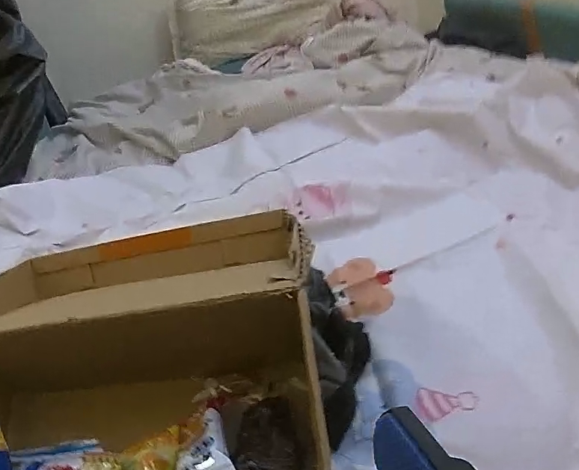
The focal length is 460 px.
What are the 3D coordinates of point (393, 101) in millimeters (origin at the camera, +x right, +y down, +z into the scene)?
(231, -286, 948)

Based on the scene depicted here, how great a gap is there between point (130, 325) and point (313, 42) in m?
1.100

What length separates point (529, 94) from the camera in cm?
69.3

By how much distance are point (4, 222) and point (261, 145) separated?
0.482 meters

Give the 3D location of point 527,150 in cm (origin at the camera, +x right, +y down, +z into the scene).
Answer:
(37.2, -13.4, 63.4)

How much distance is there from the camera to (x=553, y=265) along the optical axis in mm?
417

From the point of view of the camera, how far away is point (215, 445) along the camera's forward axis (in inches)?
10.15

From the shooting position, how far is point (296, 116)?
921 millimetres

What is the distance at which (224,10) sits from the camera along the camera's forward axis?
1.426 metres

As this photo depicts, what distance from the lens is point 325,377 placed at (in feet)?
1.133

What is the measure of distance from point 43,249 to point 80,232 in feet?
0.260

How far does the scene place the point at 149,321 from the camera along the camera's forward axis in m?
0.292

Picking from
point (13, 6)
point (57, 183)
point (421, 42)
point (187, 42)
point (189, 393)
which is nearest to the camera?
point (189, 393)

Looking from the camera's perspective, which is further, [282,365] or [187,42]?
[187,42]

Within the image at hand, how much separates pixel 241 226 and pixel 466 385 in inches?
10.31

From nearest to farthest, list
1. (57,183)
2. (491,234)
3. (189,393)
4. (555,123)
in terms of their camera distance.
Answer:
(189,393), (491,234), (555,123), (57,183)

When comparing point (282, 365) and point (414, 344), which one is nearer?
point (282, 365)

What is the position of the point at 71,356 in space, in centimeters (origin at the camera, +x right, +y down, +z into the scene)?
(-16.4, 9.2, 31.2)

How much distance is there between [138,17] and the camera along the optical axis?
1.480m

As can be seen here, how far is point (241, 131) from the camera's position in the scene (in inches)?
35.68

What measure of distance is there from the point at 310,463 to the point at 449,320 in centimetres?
20.4

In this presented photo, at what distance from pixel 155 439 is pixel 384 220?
0.391 meters

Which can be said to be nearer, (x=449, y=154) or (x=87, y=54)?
(x=449, y=154)
